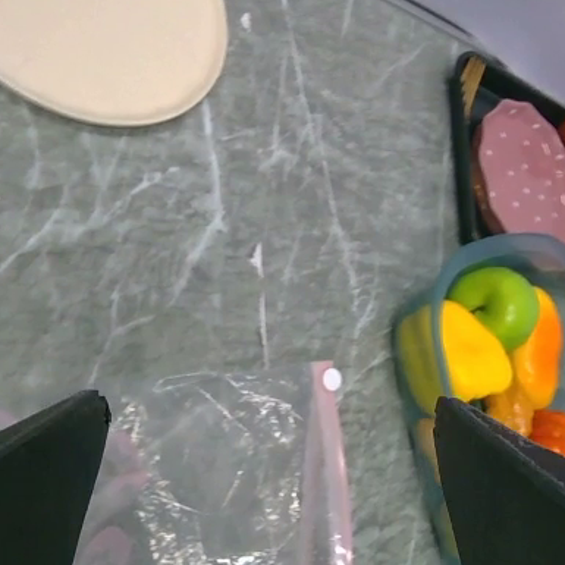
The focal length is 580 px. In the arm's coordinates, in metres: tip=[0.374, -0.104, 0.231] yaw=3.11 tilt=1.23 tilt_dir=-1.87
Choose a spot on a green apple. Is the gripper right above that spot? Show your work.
Green apple: at (496, 295)
Going straight down, the gripper lands at: (50, 451)
Offset right in the image ≈ 0.325 m
Offset up in the image ≈ 0.142 m
Image right, in the arm's axes = (cos(yaw), sin(yaw)) = (cos(3.11), sin(3.11)) = (-1.000, 0.032)
Image up, in the arm's axes = (-sin(yaw), cos(yaw)) = (-0.032, -1.000)
Move = offset right × image right + offset up × image up = 0.325 × (-1.000, 0.032) + 0.142 × (-0.032, -1.000) = (-0.330, -0.132) m
New position = tip + move = (0.374, -0.104) + (-0.330, -0.132) = (0.044, -0.236) m
Length of the move = √((-0.330)² + (-0.132)²) = 0.355 m
Lined up (within 0.02 m)? 0.355 ≥ 0.02, so no
